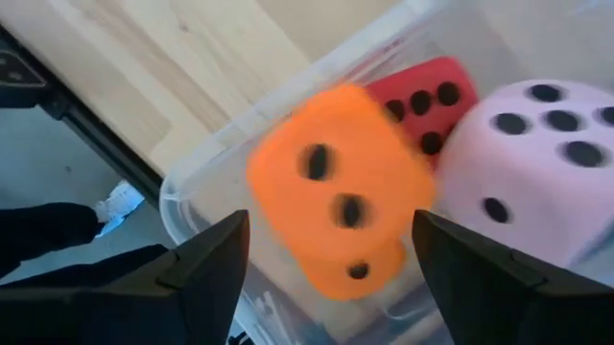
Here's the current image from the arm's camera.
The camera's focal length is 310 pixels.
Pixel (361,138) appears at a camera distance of 19.7 cm.
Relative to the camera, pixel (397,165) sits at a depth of 19.9 cm.
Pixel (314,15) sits 28.4 cm from the camera.
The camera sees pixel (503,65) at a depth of 28.6 cm.
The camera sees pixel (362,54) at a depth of 28.9 cm.
